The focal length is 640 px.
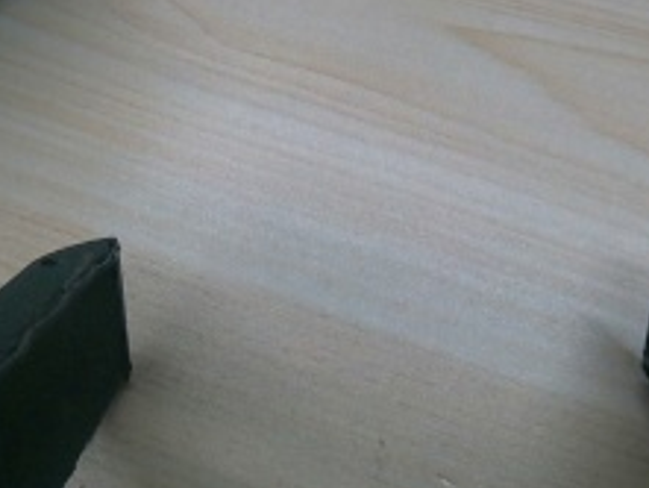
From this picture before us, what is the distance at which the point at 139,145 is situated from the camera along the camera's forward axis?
12.5 centimetres

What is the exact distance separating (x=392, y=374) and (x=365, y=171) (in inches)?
1.54

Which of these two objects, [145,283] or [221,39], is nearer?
[145,283]

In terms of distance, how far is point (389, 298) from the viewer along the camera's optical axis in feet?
0.358

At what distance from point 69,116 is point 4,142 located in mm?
13

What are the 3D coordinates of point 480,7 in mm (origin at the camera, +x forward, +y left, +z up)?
(140, -35, 53)

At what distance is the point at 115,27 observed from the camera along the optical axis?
139 millimetres

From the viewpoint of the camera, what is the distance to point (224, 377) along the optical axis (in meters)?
0.103

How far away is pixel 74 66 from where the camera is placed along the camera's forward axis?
0.134 m

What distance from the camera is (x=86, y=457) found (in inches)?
3.85

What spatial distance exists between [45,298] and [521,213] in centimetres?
8.1

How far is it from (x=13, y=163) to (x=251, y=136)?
46mm

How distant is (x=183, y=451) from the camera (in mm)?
98

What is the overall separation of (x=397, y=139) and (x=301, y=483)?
0.214 feet

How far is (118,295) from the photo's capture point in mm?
85

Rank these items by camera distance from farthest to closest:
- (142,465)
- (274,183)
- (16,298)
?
(274,183)
(142,465)
(16,298)

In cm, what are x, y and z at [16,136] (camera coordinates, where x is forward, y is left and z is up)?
(12.6, 6.1, 2.1)

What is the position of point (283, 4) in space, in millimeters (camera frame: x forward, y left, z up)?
(142, 9, 54)

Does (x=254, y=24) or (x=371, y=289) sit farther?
(x=254, y=24)

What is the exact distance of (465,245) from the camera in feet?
0.372

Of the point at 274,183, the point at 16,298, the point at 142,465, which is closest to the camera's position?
the point at 16,298

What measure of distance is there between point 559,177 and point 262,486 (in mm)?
76
